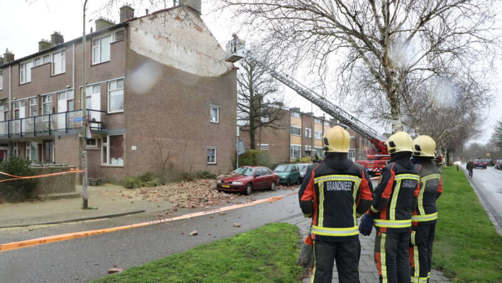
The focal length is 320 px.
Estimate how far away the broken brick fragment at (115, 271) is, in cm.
450.2
